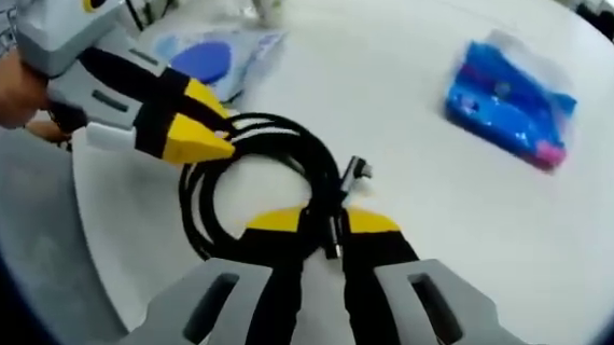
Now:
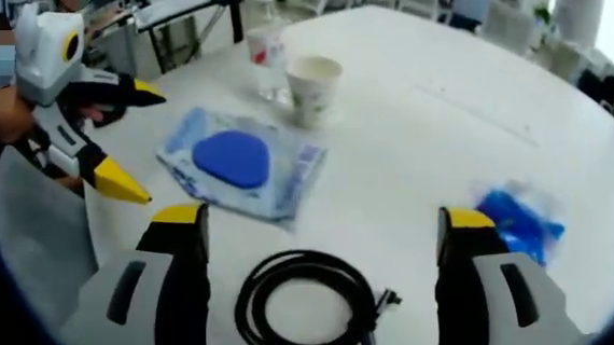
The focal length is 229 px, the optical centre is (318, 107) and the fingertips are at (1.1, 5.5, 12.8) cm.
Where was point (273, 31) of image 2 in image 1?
out of view
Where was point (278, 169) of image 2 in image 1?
[237, 60]
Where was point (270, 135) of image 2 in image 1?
[233, 37]
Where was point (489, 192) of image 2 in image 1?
[469, 45]
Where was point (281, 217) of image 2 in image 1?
[234, 96]
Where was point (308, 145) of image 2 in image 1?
[268, 35]
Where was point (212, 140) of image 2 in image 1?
[182, 55]
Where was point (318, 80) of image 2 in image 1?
out of view
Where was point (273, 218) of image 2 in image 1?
[228, 100]
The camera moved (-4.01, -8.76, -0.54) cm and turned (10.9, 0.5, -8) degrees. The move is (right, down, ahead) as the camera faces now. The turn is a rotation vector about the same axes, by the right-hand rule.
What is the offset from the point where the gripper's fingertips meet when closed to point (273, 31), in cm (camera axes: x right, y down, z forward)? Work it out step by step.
In image 1: out of view, so can't triangulate
Depth ≈ 30.7 cm
Right of the camera ≈ -6.5 cm
Down from the camera ≈ -10.7 cm
From the fingertips = (right, down, depth) - fingertips = (-6.5, -10.7, 30.7) - (1.1, 5.5, 12.8) = (-7.6, -16.2, 17.9) cm
Would the fingertips close on that exact spot? no
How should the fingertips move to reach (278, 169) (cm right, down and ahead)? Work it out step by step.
In image 1: (237, 60)
Lens distortion: too large to triangulate
Depth ≈ 24.8 cm
Right of the camera ≈ -4.6 cm
Down from the camera ≈ 7.1 cm
From the fingertips = (right, down, depth) - fingertips = (-4.6, 7.1, 24.8) - (1.1, 5.5, 12.8) = (-5.7, 1.6, 12.0) cm
Would the fingertips close on that exact spot? no
